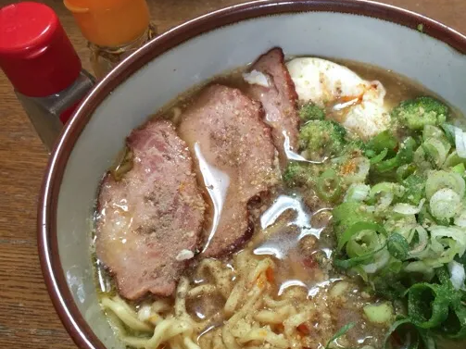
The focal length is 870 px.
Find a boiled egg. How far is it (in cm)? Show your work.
Pixel: (342, 93)
Edge pixels: (289, 61), (389, 123)
Apparent size = sqrt((389 - 289)^2 + (123 - 61)^2) = 118 px
Actual size: about 4.8 cm
Depth = focal length * actual size / apparent size = 870 * 4.8 / 118 = 35.4 cm
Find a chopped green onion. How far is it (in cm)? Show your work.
Pixel: (358, 230)
Edge pixels: (339, 238), (379, 224)
Apparent size = sqrt((379 - 339)^2 + (238 - 224)^2) = 42 px
Actual size: about 1.5 cm
Depth = focal length * actual size / apparent size = 870 * 1.5 / 42 = 31.1 cm
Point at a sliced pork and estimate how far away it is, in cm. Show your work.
Pixel: (150, 215)
Edge pixels: (135, 298), (165, 120)
Apparent size = sqrt((165 - 135)^2 + (298 - 120)^2) = 181 px
Actual size: about 6.6 cm
Depth = focal length * actual size / apparent size = 870 * 6.6 / 181 = 31.7 cm
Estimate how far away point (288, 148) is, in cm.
34.1
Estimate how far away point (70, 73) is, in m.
0.320
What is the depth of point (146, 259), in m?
0.310
